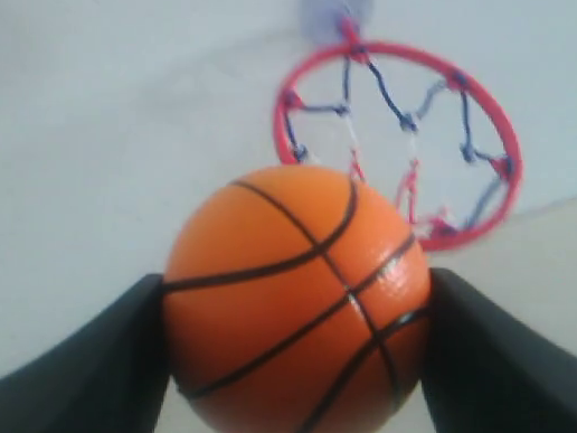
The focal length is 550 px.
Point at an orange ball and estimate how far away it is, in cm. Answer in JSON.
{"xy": [299, 272], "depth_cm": 9.8}
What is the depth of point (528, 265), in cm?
46.6
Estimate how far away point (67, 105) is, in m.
0.243
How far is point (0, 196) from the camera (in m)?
0.268
